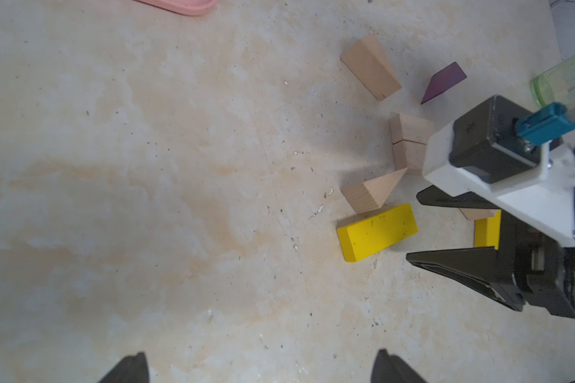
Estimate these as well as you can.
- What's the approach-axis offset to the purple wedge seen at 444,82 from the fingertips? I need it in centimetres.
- 29.3 centimetres
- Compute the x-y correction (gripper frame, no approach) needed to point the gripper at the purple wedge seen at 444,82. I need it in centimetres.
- right 23.0 centimetres / up 4.4 centimetres
